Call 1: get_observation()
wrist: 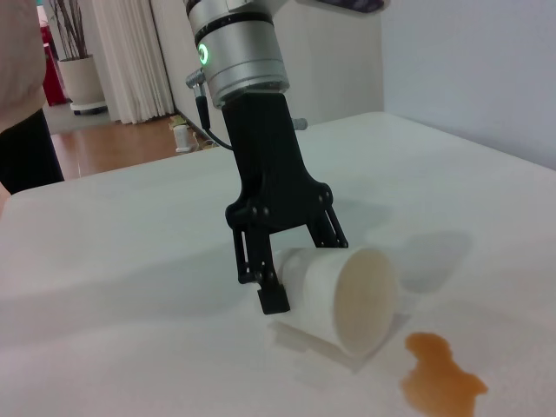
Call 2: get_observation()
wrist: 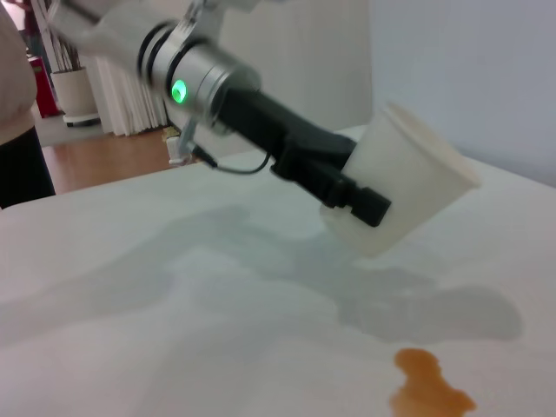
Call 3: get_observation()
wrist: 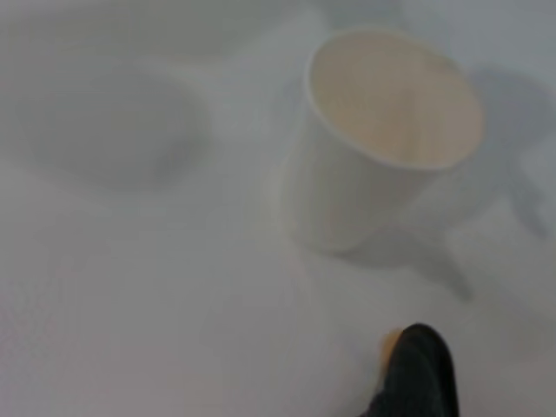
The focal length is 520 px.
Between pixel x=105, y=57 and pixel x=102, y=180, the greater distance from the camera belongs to pixel x=105, y=57.
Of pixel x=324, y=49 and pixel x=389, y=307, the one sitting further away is pixel x=389, y=307.
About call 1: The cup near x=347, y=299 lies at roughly 31.5 centimeters from the camera.
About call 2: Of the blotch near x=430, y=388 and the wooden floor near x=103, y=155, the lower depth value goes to the blotch.
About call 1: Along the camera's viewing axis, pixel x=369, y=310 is 33.0 centimeters out.
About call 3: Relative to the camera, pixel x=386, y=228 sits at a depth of 27.8 centimeters.
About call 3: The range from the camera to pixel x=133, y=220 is 24.0 centimeters.
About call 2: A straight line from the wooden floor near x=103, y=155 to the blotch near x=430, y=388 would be 282.2 centimeters long.
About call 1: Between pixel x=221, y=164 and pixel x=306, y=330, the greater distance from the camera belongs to pixel x=221, y=164.
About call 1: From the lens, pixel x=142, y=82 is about 329.4 centimeters away.
